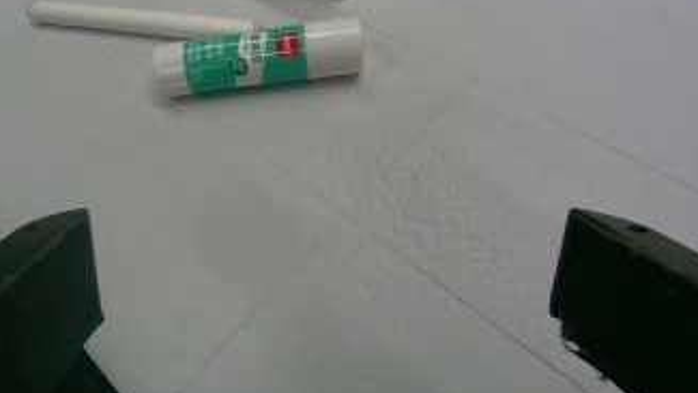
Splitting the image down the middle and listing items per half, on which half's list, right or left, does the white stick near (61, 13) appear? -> Left
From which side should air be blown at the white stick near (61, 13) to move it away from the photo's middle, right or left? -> Right
